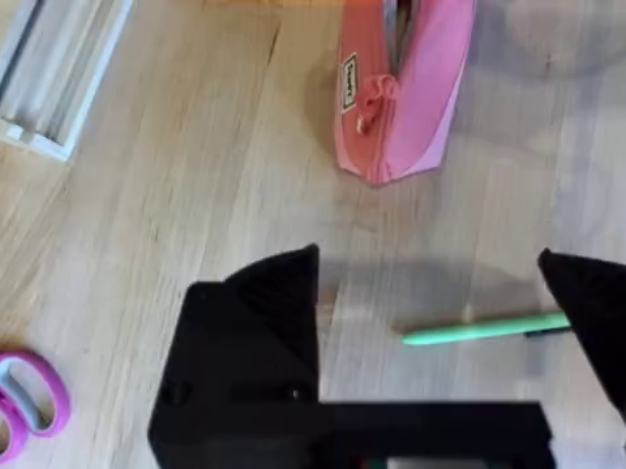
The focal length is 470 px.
Operator: Please tell me the depth of the surface at <417, 381> as seen from the camera.
a: 18 centimeters
b: 33 centimeters
Robot: b
Operator: Is the pen at pixel <480, 330> farther from the camera than the surface at <94, 77>, or is it the other way around?
a: the pen at pixel <480, 330>
b: the surface at <94, 77>
Robot: b
Operator: I need to know: is the surface at <252, 163> over 20 centimeters from the camera?
a: Yes
b: No
Robot: a
Operator: Is the surface at <150, 223> less than 90 centimeters away from where the picture was taken?
a: No
b: Yes
Robot: b
